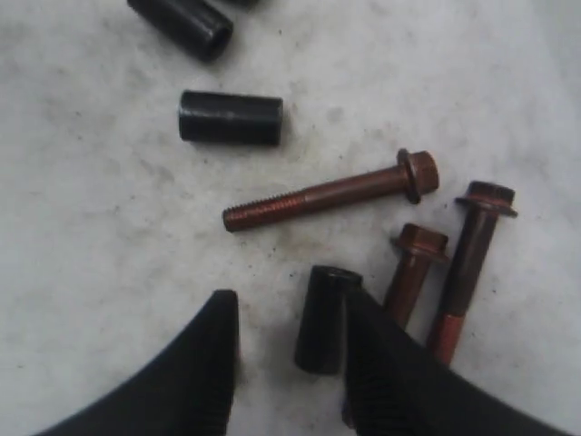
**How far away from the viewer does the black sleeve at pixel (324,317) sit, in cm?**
Estimated at 14.6 cm.

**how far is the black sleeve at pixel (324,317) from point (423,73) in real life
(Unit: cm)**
9.5 cm

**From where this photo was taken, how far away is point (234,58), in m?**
Depth: 0.162 m.

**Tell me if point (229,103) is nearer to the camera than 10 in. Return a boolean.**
true

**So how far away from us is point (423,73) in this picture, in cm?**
Around 16.4 cm.

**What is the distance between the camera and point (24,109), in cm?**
Estimated at 15.9 cm.

